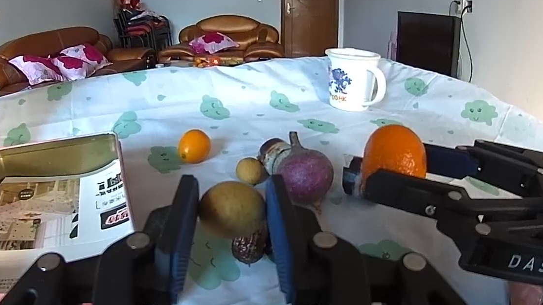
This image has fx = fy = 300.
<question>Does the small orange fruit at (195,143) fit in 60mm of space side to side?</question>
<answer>yes</answer>
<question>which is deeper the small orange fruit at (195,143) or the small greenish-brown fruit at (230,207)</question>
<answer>Between the small orange fruit at (195,143) and the small greenish-brown fruit at (230,207), the one lying at greater depth is the small orange fruit.</answer>
